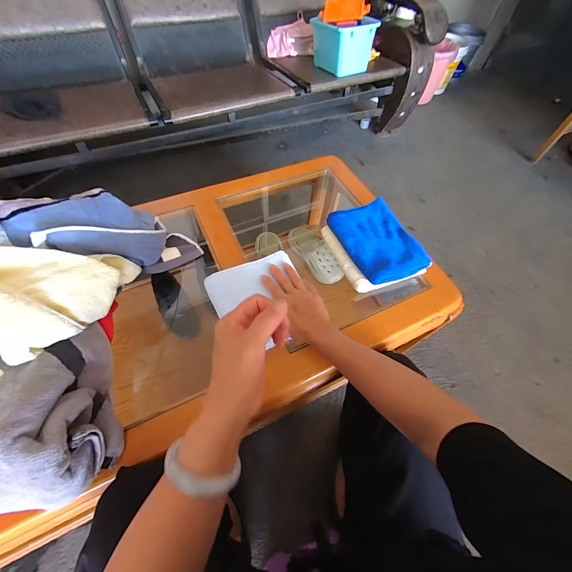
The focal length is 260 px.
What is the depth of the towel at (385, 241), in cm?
56.4
